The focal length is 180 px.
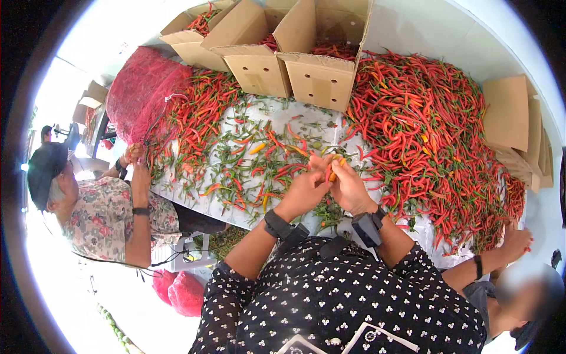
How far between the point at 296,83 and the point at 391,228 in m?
0.393

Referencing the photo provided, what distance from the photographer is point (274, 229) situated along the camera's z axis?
320 millimetres

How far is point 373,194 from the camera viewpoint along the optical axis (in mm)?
474

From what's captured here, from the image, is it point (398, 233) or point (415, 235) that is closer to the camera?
point (398, 233)

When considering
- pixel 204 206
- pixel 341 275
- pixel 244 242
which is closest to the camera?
pixel 341 275

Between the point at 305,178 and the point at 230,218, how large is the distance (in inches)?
10.73

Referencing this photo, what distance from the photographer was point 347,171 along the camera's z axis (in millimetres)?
349

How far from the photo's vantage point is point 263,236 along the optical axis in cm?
31.7

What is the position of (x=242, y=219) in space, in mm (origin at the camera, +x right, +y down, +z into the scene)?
(-157, 89, 479)

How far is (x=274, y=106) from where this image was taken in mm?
505

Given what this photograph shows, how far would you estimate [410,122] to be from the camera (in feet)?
1.281

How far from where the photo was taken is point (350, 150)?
1.573 feet

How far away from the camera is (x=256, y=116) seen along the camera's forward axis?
50.8 cm

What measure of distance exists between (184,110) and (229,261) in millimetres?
538

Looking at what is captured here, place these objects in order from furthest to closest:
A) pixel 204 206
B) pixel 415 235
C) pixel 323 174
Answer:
pixel 204 206 > pixel 415 235 > pixel 323 174

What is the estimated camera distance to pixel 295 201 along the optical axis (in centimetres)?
33.2

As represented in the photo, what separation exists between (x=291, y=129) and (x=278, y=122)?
0.047 m

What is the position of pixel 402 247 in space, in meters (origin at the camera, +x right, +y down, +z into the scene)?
(0.202, 0.117, 0.300)

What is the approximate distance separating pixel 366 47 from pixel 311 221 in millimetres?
641

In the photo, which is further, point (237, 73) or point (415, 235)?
point (415, 235)

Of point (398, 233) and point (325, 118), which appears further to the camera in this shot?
point (325, 118)

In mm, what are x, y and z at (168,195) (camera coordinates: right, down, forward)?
(-458, 30, 516)

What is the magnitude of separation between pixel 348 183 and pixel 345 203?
45 millimetres
